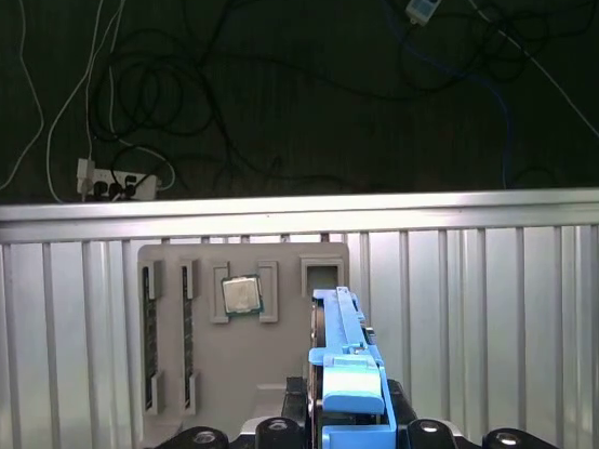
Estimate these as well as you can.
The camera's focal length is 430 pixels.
A list sorted from nearest to farthest from the camera puts the processor chip at (242, 294) before the disk. Is that order correct or wrong?
a. wrong b. correct
-> a
If the picture were mirrored horizontally, on which side of the processor chip at (242, 294) would the disk show up, right or left?
a. left b. right
-> a
Drawing a vertical divider line midway between the processor chip at (242, 294) and the disk, which side of it is the processor chip at (242, 294) on, left or right?
a. right b. left
-> b
To get the disk sharp after focusing on the processor chip at (242, 294), would the focus have to move closer in?
a. no b. yes
-> b
